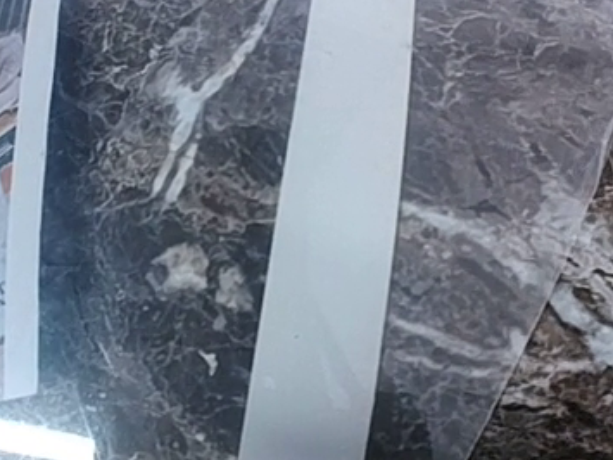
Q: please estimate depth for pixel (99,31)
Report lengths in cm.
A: Pixel (99,31) sits about 16.6 cm away.
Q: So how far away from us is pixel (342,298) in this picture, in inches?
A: Estimated at 4.5 in.
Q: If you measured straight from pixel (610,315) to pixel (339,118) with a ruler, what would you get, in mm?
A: It's about 68 mm.
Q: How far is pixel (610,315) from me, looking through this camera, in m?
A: The depth is 0.095 m.
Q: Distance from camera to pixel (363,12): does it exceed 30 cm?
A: No.
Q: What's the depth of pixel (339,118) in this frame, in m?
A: Roughly 0.126 m from the viewpoint.
